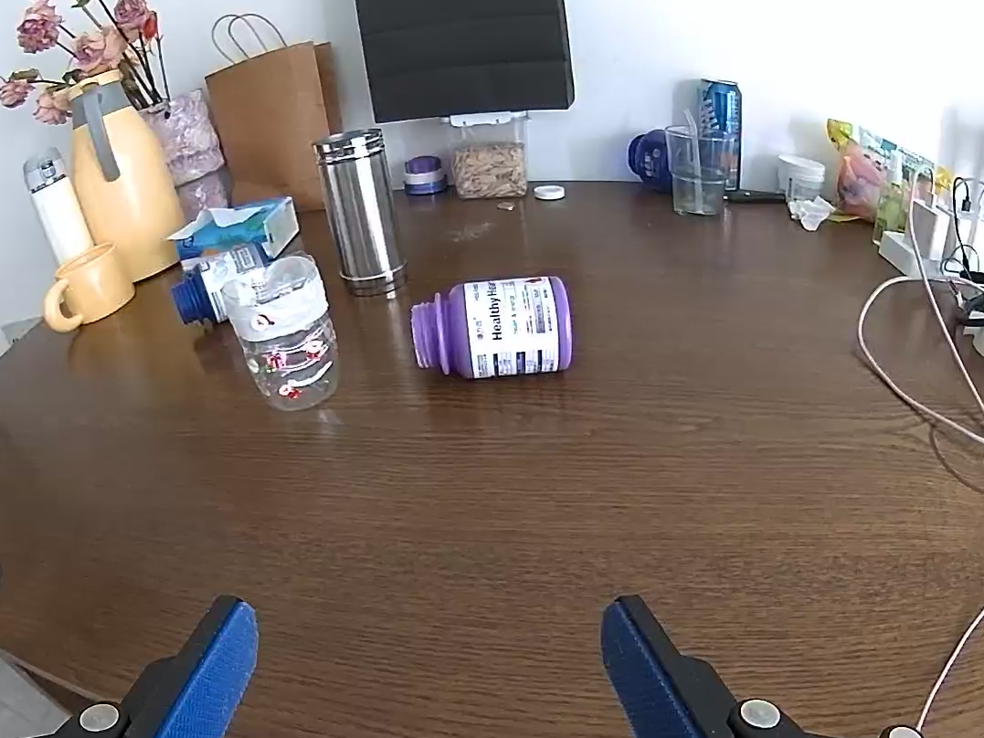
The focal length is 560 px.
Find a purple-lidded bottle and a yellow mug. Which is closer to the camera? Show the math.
Purple-lidded bottle: pixel (481, 327), depth ≈ 33.8 cm
Yellow mug: pixel (96, 286), depth ≈ 58.4 cm
Compare the depths: 33.8 < 58.4
Closer: purple-lidded bottle
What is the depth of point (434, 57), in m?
0.562
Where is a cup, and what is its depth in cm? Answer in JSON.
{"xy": [700, 158], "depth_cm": 55.6}
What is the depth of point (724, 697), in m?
0.072
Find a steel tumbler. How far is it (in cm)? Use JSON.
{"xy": [349, 158], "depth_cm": 42.5}
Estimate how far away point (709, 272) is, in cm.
46.4
